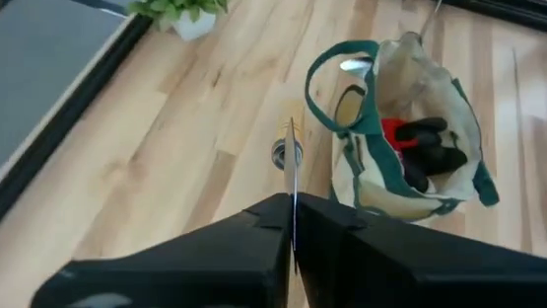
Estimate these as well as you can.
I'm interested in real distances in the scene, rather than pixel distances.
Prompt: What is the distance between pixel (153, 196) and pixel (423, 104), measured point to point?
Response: Straight line: 0.347 m.

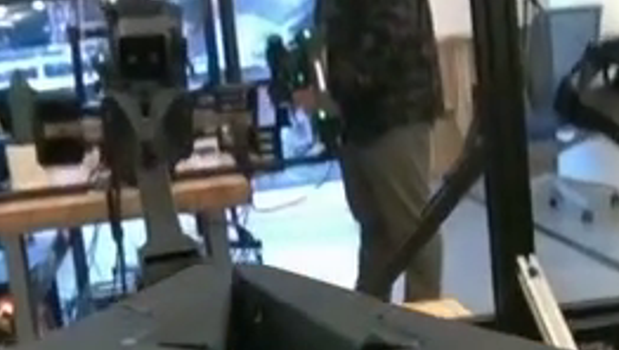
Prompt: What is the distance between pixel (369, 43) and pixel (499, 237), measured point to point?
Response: Straight line: 1.522 m.

